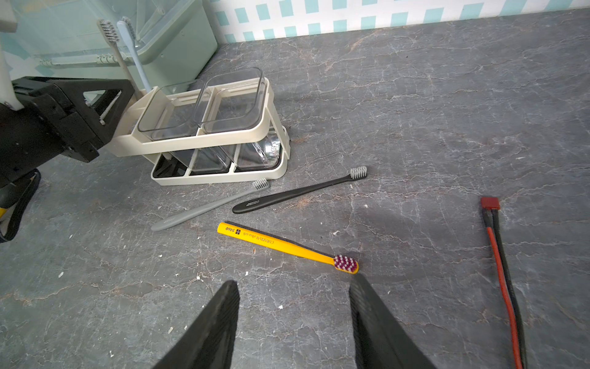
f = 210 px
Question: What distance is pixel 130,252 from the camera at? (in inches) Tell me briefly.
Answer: The camera's distance to pixel 130,252 comes out to 12 inches.

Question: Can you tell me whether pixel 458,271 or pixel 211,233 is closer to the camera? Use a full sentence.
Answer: Checking pixel 458,271 against pixel 211,233, the one with less depth is pixel 458,271.

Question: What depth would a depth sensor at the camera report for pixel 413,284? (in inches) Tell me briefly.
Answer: The distance between the lens and pixel 413,284 is 8 inches.

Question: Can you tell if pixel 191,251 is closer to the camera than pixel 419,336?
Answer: No.

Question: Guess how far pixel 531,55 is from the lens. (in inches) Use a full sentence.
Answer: Relative to the camera, pixel 531,55 sits at a depth of 12 inches.

